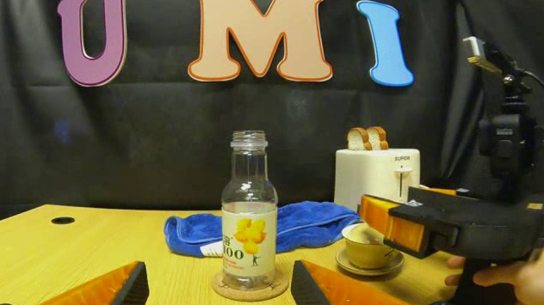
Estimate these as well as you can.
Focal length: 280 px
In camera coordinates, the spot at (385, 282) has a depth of 29cm.
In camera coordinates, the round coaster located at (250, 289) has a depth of 27cm.
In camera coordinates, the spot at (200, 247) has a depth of 38cm.
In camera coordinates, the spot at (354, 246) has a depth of 31cm.
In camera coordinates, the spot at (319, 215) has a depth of 50cm.
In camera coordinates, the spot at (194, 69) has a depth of 57cm.
